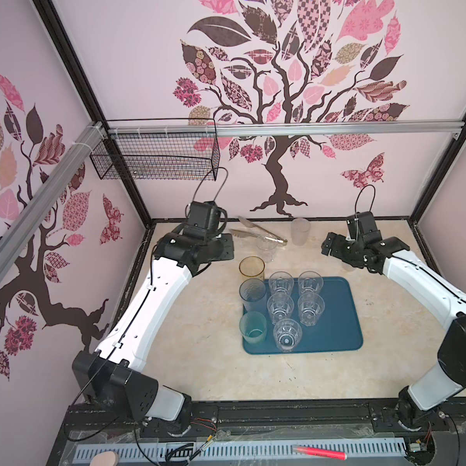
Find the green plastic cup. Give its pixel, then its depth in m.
(252, 324), 0.866 m
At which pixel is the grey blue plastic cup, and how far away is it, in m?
(252, 291), 0.920 m
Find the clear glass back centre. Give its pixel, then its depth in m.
(266, 247), 1.124 m
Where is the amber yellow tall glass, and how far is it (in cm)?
(250, 266), 91.7 cm
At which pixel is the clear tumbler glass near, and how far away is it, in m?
(309, 305), 0.949 m
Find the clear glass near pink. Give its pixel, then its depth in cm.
(280, 282), 97.8 cm
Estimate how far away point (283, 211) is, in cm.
124.4
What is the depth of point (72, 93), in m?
0.806
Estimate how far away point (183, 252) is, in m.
0.503
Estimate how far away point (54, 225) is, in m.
0.737
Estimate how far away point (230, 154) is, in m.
1.039
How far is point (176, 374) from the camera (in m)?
0.832
